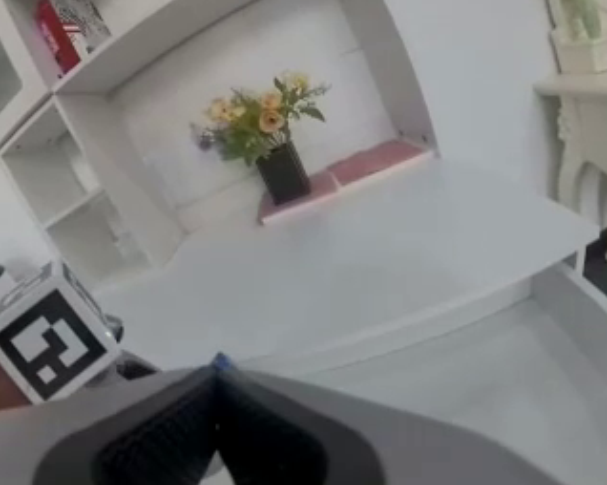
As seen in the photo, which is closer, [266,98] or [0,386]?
[0,386]

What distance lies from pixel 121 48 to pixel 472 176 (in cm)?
73.4

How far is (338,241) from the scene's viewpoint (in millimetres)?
478

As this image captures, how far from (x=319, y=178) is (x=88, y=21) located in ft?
2.41

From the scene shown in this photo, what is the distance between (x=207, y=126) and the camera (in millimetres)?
676

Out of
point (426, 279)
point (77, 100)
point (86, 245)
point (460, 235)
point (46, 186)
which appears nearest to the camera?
point (426, 279)

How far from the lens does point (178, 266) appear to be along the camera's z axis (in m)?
0.66

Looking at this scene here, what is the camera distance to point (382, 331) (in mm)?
298

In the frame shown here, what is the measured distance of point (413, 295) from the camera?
323 mm

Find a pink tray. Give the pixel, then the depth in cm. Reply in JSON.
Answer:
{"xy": [363, 167], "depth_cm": 68.3}

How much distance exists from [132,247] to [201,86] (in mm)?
581

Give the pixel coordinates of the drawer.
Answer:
[564,367]

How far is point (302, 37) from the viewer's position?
0.66 meters

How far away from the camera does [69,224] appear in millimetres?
676

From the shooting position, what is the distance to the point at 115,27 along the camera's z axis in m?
0.57

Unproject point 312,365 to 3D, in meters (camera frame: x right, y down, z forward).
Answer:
(0.016, 0.171, 0.394)

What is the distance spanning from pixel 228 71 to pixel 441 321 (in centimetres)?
73.6

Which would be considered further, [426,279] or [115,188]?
[115,188]

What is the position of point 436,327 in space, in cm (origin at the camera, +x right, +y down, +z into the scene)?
(17.9, 11.1, 38.1)
